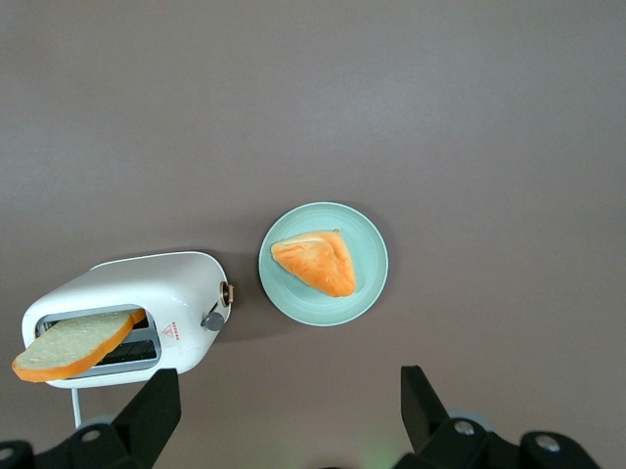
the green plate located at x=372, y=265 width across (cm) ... 20
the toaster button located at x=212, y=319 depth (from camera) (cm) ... 47
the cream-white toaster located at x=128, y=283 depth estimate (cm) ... 46
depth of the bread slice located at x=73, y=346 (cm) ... 41
